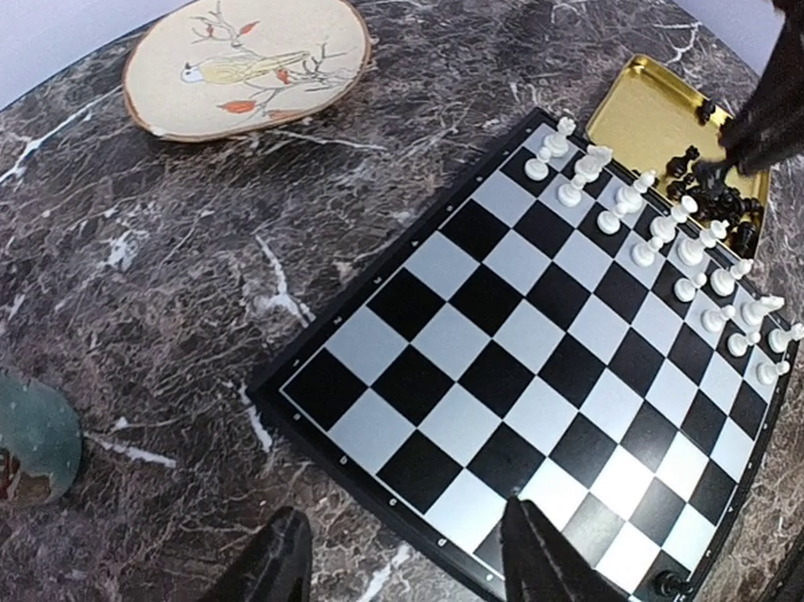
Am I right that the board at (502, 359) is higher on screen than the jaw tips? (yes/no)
Yes
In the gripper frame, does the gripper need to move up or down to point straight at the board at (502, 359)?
down
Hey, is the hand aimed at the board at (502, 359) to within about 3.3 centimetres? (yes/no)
No
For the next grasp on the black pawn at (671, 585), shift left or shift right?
right
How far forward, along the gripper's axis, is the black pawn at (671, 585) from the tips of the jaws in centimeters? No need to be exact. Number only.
4
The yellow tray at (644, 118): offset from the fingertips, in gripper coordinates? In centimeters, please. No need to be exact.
right 22 / up 8 / forward 32
